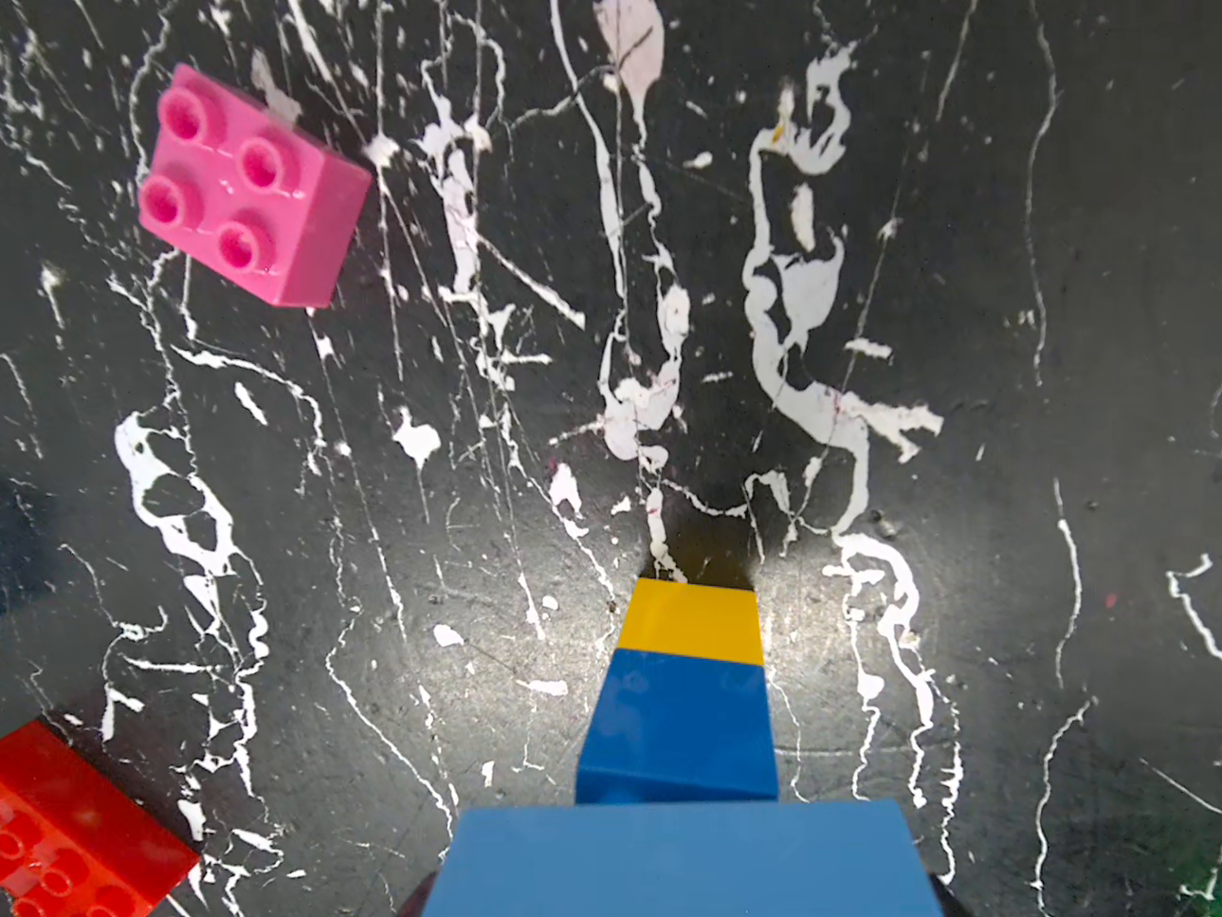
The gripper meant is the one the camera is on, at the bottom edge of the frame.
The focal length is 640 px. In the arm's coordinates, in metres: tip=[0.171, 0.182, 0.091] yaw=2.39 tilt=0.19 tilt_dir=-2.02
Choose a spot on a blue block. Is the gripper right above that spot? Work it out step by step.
Blue block: pixel (683, 737)
Where the gripper would land: (696, 901)
Error right in the image: about -0.004 m
Error up in the image: about 0.011 m
Image right, in the arm's axes = (cos(yaw), sin(yaw)) = (cos(2.39), sin(2.39)) = (-0.731, 0.683)
Image up, in the arm's axes = (-sin(yaw), cos(yaw)) = (-0.683, -0.731)
Move = error right * image right + error up * image up = -0.004 * (-0.731, 0.683) + 0.011 * (-0.683, -0.731) = (-0.005, -0.011) m
Target = tip + move = (0.171, 0.182) + (-0.005, -0.011) = (0.166, 0.171) m
Distance to move = sqrt((-0.005)^2 + (-0.011)^2) = 0.012 m
Lined up (within 0.02 m)? 0.012 < 0.02, so yes
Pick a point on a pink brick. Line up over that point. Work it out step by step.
Pink brick: pixel (253, 200)
Where the gripper would land: (696, 901)
Error right in the image: about -0.098 m
Error up in the image: about 0.102 m
Image right, in the arm's axes = (cos(yaw), sin(yaw)) = (cos(2.39), sin(2.39)) = (-0.731, 0.683)
Image up, in the arm's axes = (-sin(yaw), cos(yaw)) = (-0.683, -0.731)
Move = error right * image right + error up * image up = -0.098 * (-0.731, 0.683) + 0.102 * (-0.683, -0.731) = (0.002, -0.141) m
Target = tip + move = (0.171, 0.182) + (0.002, -0.141) = (0.173, 0.041) m
Distance to move = sqrt(0.002^2 + (-0.141)^2) = 0.141 m
Lined up before moving (within 0.02 m)? 0.141 >= 0.02, so no
